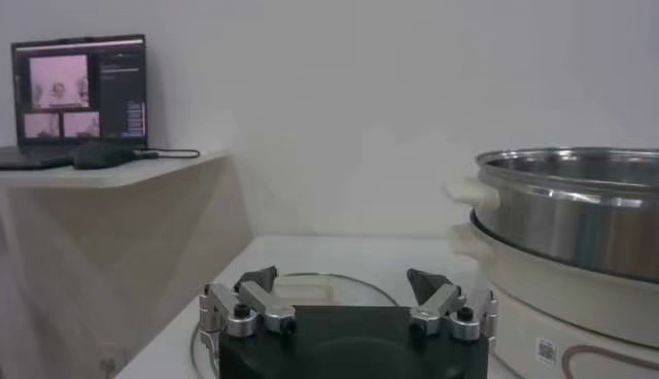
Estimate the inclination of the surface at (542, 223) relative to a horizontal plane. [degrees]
87
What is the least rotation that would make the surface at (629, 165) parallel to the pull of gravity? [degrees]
17
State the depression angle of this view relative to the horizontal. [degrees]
16
